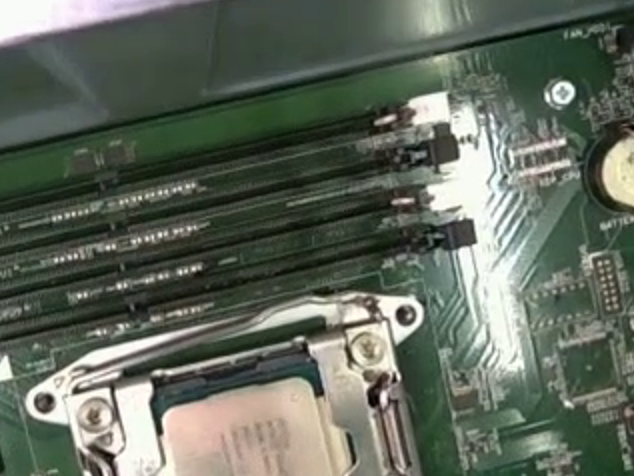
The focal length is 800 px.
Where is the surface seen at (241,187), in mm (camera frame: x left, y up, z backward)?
(19, 13, -197)

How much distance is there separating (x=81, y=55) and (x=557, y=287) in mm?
145

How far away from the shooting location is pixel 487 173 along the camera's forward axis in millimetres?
210

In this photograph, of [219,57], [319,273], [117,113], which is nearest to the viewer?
[219,57]

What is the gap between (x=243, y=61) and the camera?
0.496 ft

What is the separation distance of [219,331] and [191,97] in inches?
2.28

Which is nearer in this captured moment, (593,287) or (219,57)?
(219,57)

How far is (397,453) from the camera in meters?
0.203

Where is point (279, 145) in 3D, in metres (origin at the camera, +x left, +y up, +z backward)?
(0.010, 0.023, -0.197)

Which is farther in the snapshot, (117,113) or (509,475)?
(509,475)

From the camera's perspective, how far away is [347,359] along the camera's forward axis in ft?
0.656

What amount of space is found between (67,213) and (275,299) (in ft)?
0.183

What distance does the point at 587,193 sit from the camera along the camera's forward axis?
215mm

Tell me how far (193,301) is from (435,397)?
0.068 m

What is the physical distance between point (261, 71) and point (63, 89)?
0.048 metres

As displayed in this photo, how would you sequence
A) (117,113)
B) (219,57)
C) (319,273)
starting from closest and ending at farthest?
1. (219,57)
2. (117,113)
3. (319,273)

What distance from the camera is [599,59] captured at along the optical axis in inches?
8.41

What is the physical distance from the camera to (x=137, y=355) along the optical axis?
0.194 m

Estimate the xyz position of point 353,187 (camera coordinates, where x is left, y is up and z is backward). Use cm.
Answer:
(-0.9, 1.3, -20.1)

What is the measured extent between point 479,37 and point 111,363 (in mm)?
122

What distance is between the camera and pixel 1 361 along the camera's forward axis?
0.191 m

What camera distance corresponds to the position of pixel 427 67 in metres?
0.206

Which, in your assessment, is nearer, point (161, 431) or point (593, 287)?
point (161, 431)
